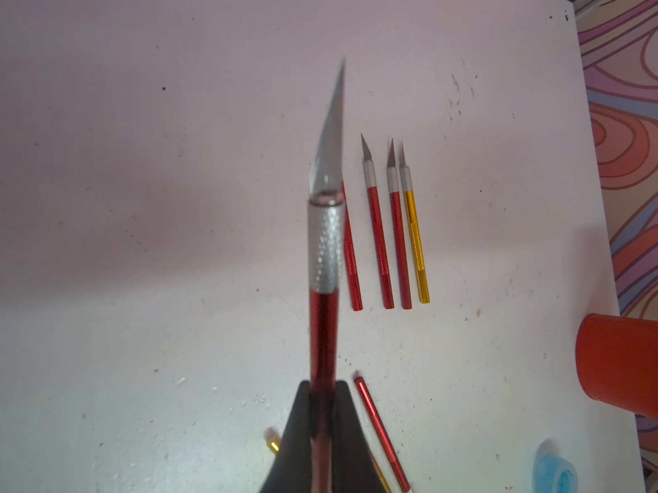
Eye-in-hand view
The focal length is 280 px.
range to the spot at <399, 67> = 259 mm.
measured depth of the carving knife near <322, 299> = 71 mm.
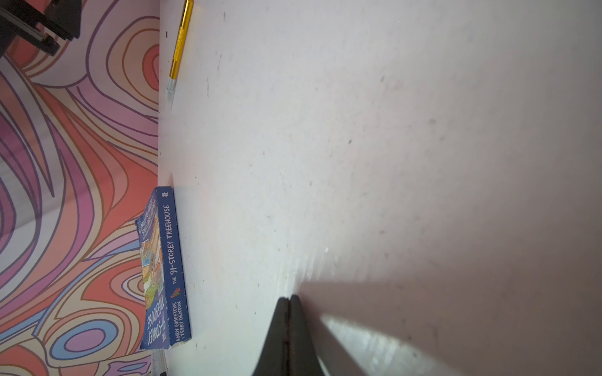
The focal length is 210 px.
range to the translucent cap near <170, 92> = 326 mm.
measured depth of the spot at <118, 185> = 478 mm.
